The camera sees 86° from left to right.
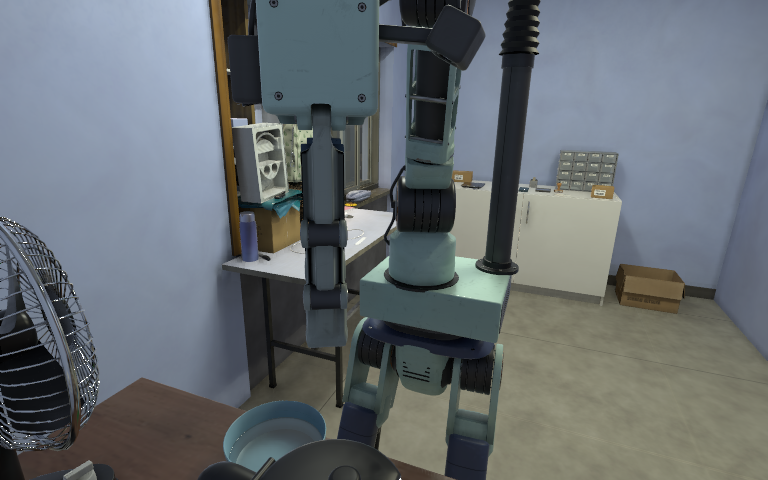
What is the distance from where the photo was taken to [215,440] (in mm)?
647

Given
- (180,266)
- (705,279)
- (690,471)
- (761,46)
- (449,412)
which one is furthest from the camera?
(705,279)

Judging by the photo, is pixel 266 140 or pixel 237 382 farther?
pixel 237 382

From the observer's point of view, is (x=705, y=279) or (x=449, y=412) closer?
(x=449, y=412)

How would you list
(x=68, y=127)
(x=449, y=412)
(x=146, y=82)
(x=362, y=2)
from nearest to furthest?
(x=362, y=2), (x=449, y=412), (x=68, y=127), (x=146, y=82)

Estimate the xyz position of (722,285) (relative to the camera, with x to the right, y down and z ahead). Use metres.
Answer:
(2.558, 0.344, 3.127)

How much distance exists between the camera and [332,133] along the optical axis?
2704mm

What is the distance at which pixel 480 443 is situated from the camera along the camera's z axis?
0.85 meters

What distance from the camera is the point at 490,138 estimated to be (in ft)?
11.64

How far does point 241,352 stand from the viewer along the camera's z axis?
1934 millimetres

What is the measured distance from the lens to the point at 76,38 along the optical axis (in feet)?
3.66

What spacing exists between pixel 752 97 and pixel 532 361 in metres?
2.42

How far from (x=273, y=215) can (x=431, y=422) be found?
1177 millimetres

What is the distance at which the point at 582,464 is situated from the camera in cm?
167.8

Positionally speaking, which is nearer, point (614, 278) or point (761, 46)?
point (761, 46)

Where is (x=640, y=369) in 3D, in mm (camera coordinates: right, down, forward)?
(1441, 727, 2325)

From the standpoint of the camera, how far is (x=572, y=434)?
1.84 metres

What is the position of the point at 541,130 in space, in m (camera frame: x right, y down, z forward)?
(1.289, -0.896, 3.387)

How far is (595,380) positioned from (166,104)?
7.788 feet

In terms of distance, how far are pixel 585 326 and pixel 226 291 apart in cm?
230.4

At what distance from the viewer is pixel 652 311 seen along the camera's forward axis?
303.2 cm

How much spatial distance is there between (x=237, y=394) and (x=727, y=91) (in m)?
3.68

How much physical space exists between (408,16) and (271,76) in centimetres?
39.7
